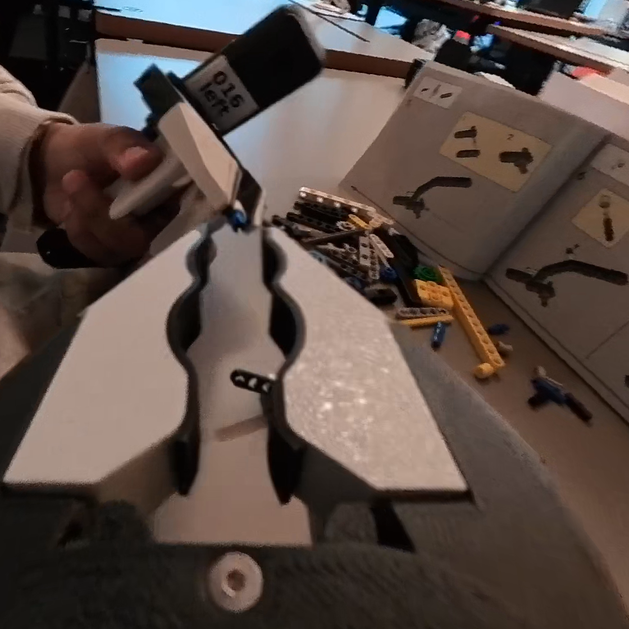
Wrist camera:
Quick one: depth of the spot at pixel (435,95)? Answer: Roughly 15.6 inches.
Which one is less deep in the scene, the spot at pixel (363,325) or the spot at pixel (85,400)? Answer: Closer: the spot at pixel (85,400)
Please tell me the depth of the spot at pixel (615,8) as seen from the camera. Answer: 207.4 inches or so.
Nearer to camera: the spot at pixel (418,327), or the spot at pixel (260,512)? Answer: The spot at pixel (260,512), by the look of it.
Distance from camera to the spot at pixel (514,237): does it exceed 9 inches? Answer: yes
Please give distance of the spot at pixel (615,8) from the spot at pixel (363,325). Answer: My estimate is 274.4 inches.
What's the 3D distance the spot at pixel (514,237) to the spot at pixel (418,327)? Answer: Approximately 4.3 inches.
